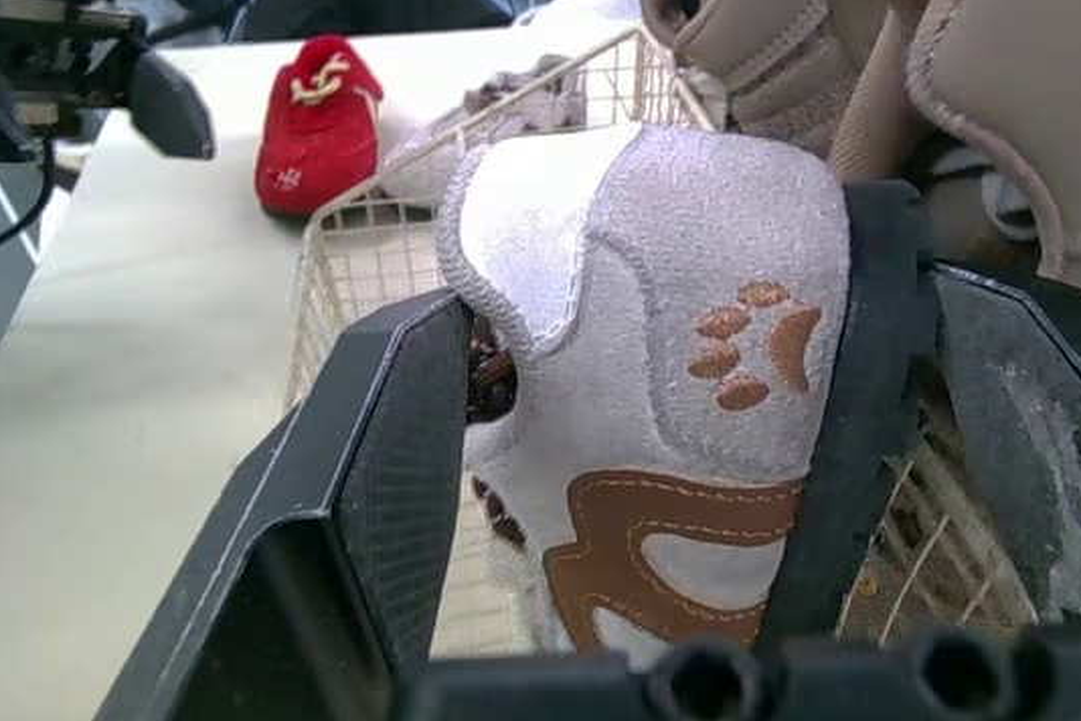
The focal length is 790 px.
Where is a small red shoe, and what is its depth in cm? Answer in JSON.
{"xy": [320, 126], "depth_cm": 50.5}
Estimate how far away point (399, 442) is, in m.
0.075
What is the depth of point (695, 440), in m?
0.095
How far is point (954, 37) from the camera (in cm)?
8.3
